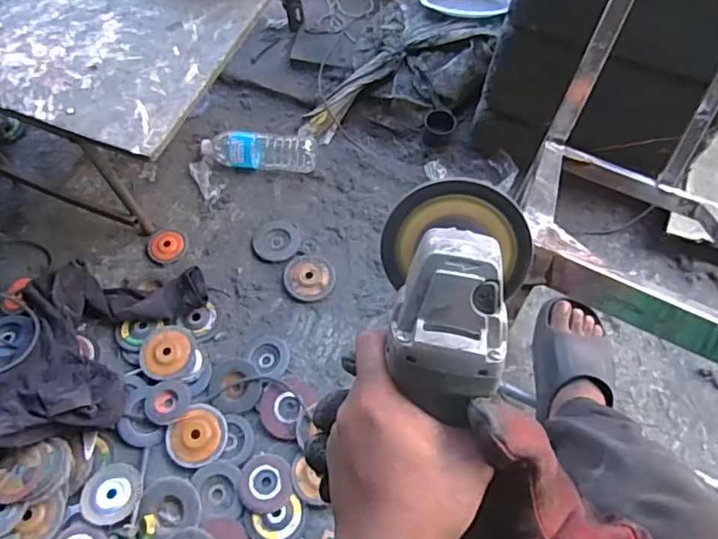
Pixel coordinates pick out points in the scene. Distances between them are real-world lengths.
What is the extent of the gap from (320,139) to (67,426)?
75.9cm

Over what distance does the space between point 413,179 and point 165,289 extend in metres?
0.567

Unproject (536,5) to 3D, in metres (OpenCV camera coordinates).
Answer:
(0.290, -0.437, 0.883)

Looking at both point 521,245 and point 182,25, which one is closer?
point 521,245

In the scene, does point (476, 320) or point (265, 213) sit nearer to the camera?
point (476, 320)

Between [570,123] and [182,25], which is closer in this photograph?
[570,123]

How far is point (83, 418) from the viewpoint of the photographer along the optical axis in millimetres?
887

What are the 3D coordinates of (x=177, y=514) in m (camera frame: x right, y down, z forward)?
(-0.285, 0.376, 0.888)

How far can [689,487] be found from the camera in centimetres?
47.7

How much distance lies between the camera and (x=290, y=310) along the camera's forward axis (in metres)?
1.063

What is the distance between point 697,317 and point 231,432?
77.4cm

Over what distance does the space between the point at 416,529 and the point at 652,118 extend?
2.950 feet

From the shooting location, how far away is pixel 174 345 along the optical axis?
0.999m

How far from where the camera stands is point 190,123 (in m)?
1.267

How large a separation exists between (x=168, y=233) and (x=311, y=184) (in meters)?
0.323

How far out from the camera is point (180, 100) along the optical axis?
0.779 m

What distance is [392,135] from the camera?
1252mm

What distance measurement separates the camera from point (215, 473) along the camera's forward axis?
92.1 centimetres

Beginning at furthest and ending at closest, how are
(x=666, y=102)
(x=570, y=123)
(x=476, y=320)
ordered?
(x=666, y=102), (x=570, y=123), (x=476, y=320)

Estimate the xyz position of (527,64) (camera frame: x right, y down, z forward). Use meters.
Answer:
(0.299, -0.371, 0.971)

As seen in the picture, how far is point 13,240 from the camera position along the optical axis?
112.7 cm

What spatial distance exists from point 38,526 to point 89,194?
636mm

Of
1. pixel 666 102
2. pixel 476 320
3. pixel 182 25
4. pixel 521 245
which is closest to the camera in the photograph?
pixel 476 320
